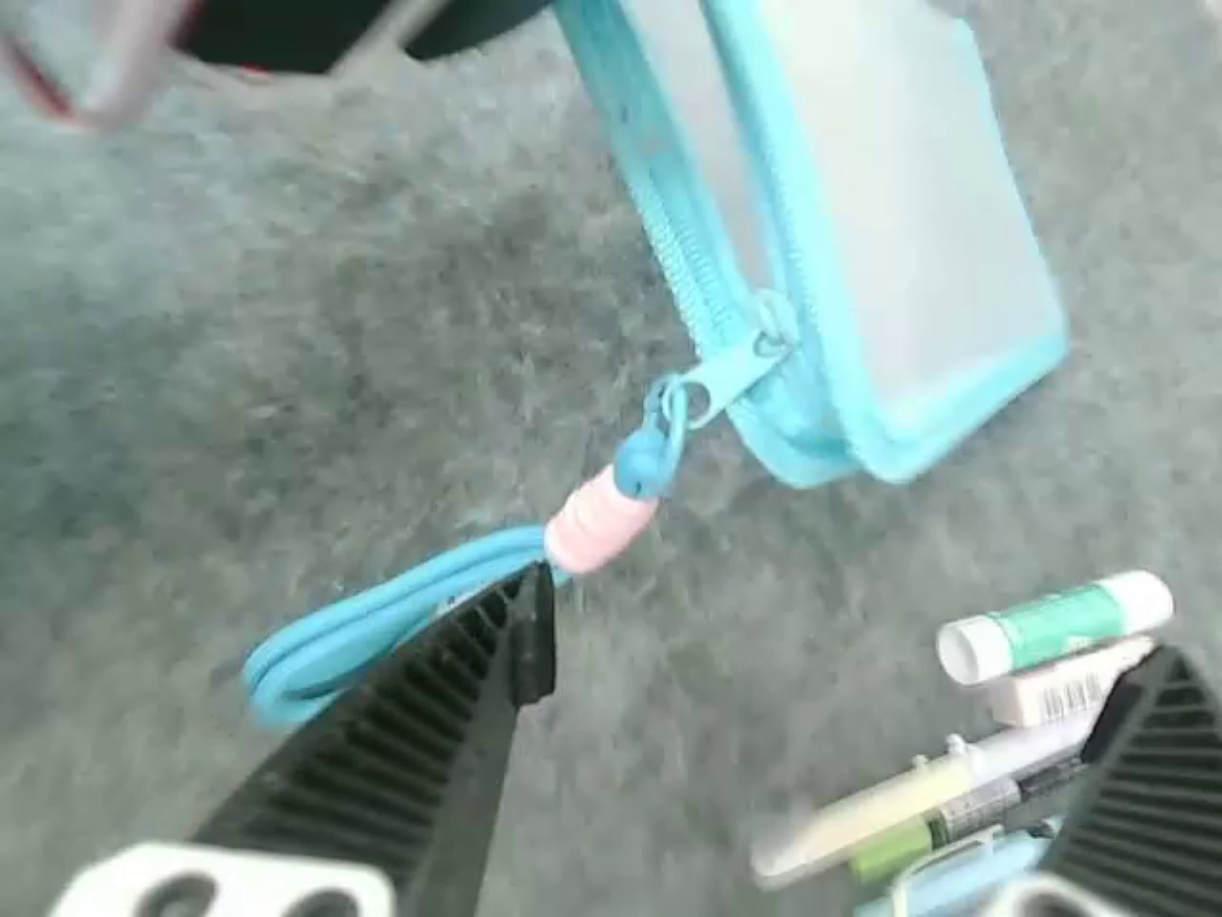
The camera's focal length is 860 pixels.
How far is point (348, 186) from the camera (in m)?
0.252
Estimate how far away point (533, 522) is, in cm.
24.8
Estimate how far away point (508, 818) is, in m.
0.230
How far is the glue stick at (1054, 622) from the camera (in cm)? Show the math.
Real span: about 1.9 cm
Edges: (1046, 597), (1064, 653)
Span in pixels = sqrt((1064 - 1046)^2 + (653 - 597)^2) = 59 px
Distance from the camera = focal length * real span / span in pixels = 860 * 1.9 / 59 = 27.7 cm
